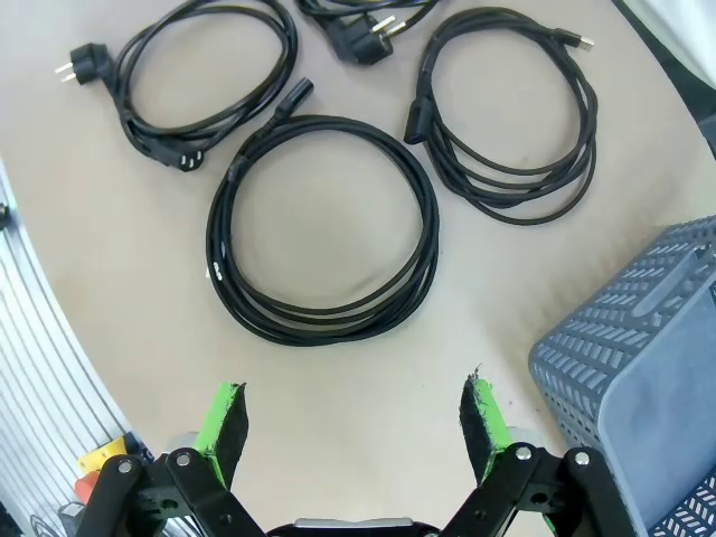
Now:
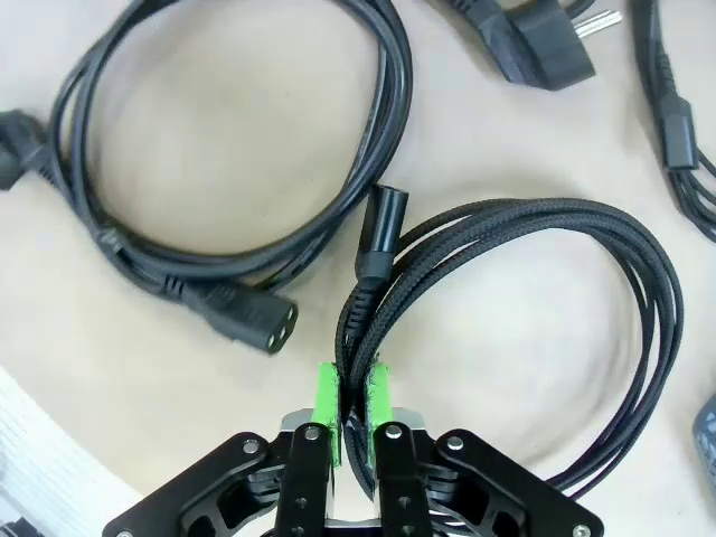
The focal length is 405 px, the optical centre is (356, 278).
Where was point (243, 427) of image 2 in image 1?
[156, 250]
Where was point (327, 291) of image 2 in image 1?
[227, 160]
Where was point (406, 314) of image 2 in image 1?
[267, 180]
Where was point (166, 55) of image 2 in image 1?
[185, 37]
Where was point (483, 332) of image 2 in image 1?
[313, 200]
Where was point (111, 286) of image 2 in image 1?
[116, 148]
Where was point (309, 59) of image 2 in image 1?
[249, 47]
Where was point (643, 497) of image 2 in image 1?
hidden
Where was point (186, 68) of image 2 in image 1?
[193, 44]
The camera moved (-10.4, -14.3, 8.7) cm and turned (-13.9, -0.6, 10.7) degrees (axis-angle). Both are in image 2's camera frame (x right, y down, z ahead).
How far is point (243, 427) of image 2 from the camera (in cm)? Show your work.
Match in image 1: (156, 250)
Lens distortion: too large to triangulate
Depth ≈ 19.9 cm
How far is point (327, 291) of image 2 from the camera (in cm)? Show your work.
Match in image 1: (227, 160)
Lens distortion: too large to triangulate
Depth ≈ 17.5 cm
